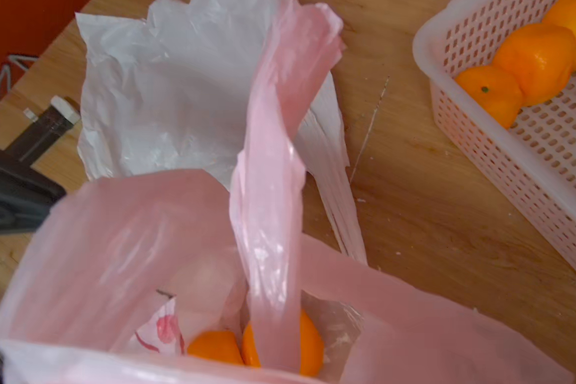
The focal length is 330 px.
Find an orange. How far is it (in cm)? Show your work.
Location: (537, 51)
Opposite edges: (518, 29), (562, 88)
Span in the image = sqrt((562 - 518)^2 + (88 - 29)^2) = 74 px
Actual span ≈ 7.1 cm
Depth = focal length * actual span / span in the image = 330 * 7.1 / 74 = 31.7 cm
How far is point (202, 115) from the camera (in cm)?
44.5
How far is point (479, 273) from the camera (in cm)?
33.3
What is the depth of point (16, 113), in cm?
52.3
